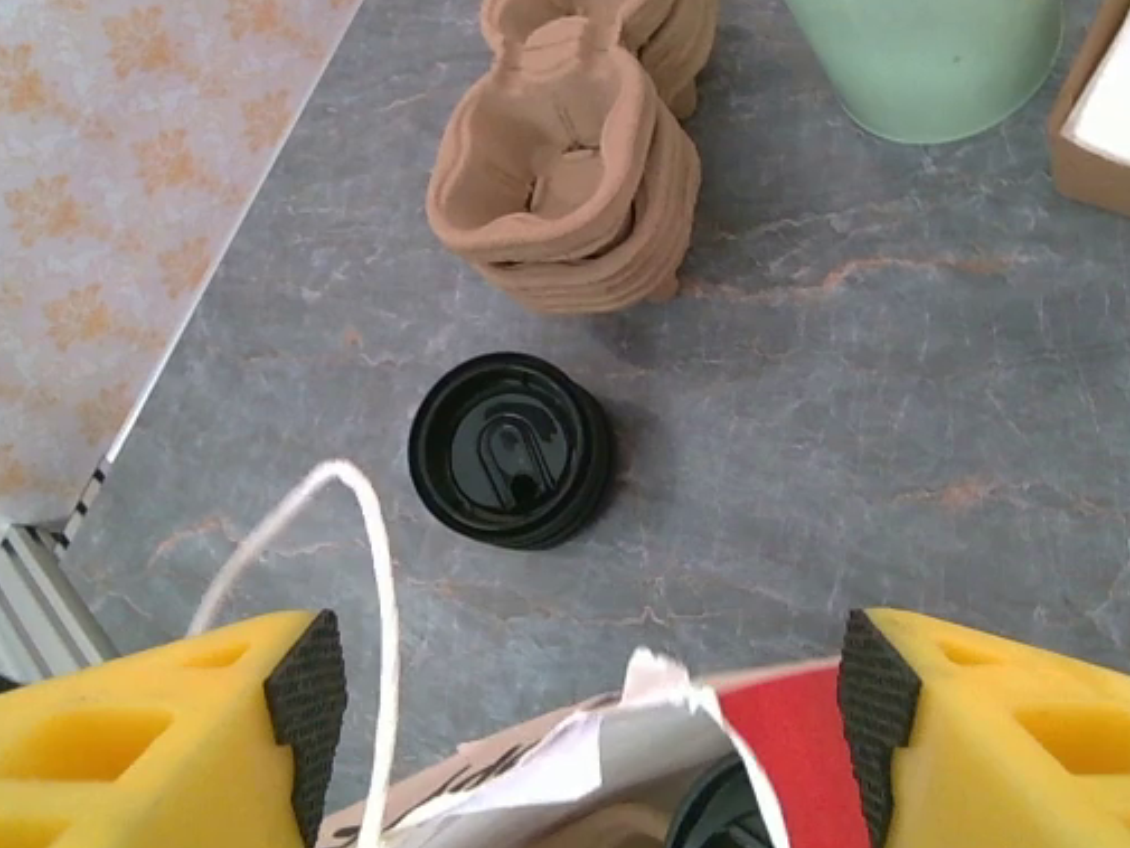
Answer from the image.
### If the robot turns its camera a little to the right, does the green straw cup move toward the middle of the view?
yes

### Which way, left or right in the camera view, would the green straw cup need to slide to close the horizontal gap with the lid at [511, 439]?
left

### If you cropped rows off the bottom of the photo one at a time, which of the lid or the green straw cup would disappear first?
the lid

